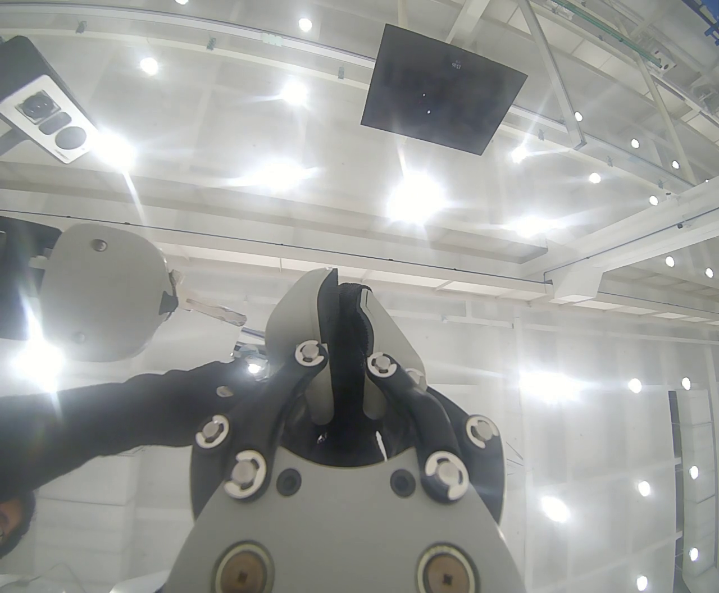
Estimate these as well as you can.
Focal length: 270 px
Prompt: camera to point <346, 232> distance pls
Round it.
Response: 5.1 m

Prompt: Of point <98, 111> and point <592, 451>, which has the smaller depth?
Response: point <98, 111>

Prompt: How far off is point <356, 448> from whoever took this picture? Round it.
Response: 0.1 m

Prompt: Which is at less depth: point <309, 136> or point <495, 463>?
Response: point <495, 463>

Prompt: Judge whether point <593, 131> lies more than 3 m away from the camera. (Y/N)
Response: Y

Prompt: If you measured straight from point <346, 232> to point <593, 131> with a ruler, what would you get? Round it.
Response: 4.8 m

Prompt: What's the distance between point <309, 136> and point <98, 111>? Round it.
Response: 3.3 m

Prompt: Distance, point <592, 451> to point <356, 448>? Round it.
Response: 6.9 m

